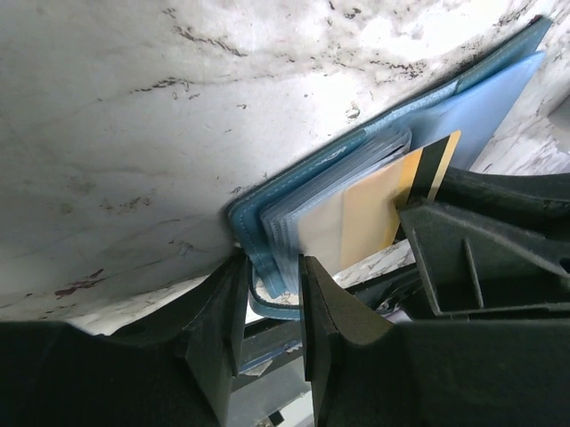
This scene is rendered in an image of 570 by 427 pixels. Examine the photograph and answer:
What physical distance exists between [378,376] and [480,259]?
13.9cm

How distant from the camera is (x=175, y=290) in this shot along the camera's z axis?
14.0cm

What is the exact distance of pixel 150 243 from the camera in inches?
4.29

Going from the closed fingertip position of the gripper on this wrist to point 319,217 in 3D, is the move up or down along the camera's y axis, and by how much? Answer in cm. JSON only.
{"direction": "up", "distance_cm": 1.9}

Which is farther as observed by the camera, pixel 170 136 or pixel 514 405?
pixel 170 136

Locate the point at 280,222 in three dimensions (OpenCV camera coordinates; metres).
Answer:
(-0.002, 0.002, 0.124)

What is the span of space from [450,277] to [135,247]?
0.148 metres

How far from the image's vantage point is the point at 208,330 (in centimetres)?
8.8

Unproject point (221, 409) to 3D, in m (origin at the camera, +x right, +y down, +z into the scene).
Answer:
(-0.020, 0.058, 0.105)

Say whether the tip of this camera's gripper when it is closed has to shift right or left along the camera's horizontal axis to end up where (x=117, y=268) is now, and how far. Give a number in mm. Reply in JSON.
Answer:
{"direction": "left", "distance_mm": 47}

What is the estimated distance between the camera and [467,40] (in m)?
0.127

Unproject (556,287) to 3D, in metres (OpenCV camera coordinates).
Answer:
(0.125, 0.033, 0.161)

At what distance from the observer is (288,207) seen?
0.123 metres

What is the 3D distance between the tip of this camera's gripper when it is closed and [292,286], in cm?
2.5

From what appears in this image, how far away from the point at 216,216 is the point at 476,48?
0.118m

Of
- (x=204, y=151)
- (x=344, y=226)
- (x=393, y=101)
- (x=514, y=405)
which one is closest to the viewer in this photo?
(x=514, y=405)

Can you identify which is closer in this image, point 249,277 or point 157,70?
point 157,70

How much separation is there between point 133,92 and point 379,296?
411mm

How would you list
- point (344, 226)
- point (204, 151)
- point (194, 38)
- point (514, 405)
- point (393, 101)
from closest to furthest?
point (514, 405) < point (194, 38) < point (204, 151) < point (393, 101) < point (344, 226)

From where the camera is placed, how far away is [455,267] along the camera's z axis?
0.554ft

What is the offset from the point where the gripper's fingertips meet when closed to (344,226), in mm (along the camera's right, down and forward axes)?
(31, -15, 1)

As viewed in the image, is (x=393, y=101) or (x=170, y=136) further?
(x=393, y=101)

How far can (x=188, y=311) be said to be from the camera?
84 millimetres

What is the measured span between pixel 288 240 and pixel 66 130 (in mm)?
84

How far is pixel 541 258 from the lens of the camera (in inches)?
5.97

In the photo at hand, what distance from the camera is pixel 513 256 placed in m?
0.157

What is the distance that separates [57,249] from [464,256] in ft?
0.525
